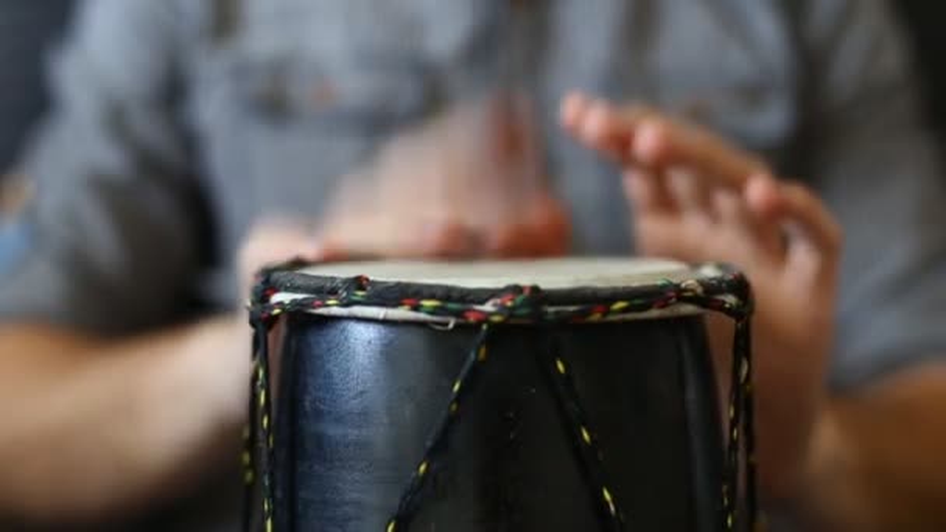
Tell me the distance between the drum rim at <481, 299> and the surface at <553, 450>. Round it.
Approximately 6 cm.

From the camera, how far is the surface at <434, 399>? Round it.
Approximately 68 cm.

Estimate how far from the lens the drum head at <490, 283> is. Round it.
Approximately 68 cm.

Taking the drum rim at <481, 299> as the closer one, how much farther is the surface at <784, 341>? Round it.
Approximately 26 cm.

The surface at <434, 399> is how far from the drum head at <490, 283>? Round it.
Approximately 5 cm.

